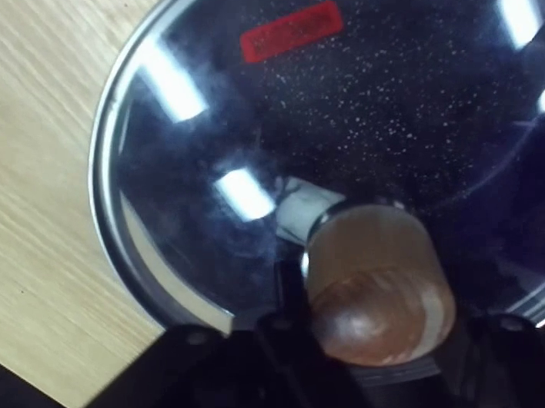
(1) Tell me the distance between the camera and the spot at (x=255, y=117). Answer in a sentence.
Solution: Along the camera's viewing axis, the spot at (x=255, y=117) is 18.1 centimeters out.
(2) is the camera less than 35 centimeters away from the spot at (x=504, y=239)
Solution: yep
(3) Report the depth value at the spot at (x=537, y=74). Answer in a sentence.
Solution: The distance from the camera to the spot at (x=537, y=74) is 17.7 centimeters.
